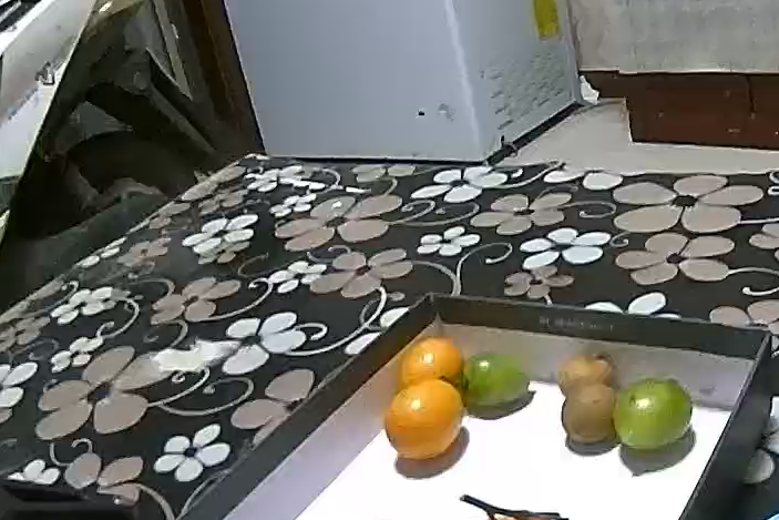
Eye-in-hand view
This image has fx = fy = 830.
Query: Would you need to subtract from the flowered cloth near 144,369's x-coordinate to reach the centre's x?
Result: no
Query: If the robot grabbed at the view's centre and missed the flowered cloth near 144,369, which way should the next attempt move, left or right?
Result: left
